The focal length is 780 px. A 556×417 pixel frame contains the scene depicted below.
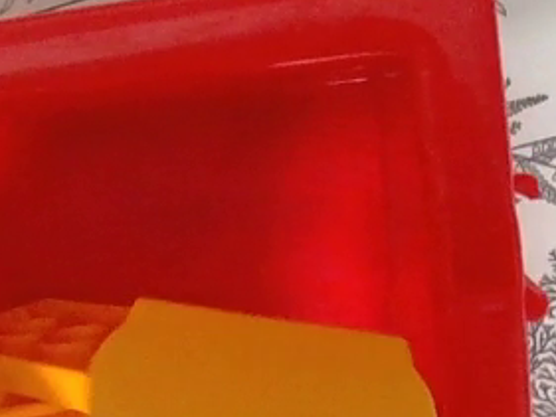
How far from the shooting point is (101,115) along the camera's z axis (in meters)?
0.166

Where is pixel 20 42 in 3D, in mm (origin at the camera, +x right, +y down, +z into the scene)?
(-31, -20, 92)

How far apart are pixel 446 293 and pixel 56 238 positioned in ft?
0.341

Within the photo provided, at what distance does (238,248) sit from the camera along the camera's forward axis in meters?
0.168

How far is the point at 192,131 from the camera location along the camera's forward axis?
165mm

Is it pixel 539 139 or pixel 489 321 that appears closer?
pixel 489 321

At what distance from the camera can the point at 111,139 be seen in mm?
166

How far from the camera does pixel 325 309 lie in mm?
169

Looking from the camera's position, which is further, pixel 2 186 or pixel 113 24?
pixel 2 186

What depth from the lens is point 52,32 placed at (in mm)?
91

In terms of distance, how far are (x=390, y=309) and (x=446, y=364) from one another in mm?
70

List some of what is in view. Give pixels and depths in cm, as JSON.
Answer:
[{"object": "red bin", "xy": [183, 141], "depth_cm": 16.5}]

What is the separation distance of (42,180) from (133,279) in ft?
0.098

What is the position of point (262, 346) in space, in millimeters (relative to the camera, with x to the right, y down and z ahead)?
(-2, 15, 86)

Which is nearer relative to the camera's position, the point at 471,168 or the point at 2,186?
the point at 471,168

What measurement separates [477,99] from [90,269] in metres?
0.108

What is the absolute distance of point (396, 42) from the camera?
0.089m

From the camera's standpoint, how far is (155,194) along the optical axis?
0.549ft
